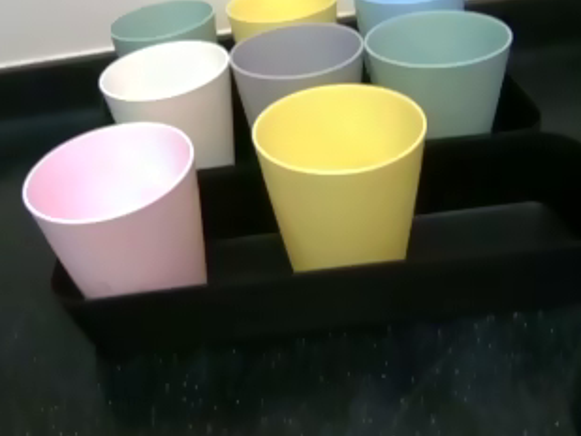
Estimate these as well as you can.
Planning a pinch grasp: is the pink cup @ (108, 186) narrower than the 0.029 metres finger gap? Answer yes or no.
No.
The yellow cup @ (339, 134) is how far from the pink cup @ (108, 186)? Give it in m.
0.124 metres.
